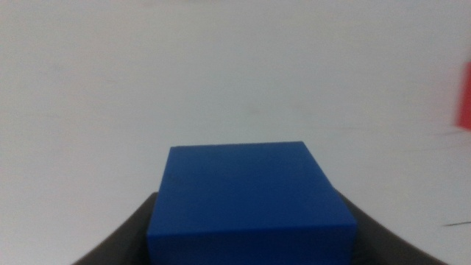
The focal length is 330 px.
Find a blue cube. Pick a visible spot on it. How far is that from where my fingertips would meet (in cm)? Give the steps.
Where the fingertips would meet: pixel (246, 219), depth: about 11.9 cm
Blue cube: pixel (251, 210), depth: about 9.4 cm
Ahead = object depth - fingertip depth = 9.4 - 11.9 = -2.5 cm
Right of the fingertips: about 0.1 cm
Down from the fingertips: about -0.9 cm
Distance = sqrt(ahead^2 + right^2 + down^2) = sqrt((-2.5)^2 + 0.1^2 + (-0.9)^2) = 2.7 cm
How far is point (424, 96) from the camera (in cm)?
26.5
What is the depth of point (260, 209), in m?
0.095
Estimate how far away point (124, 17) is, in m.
0.231
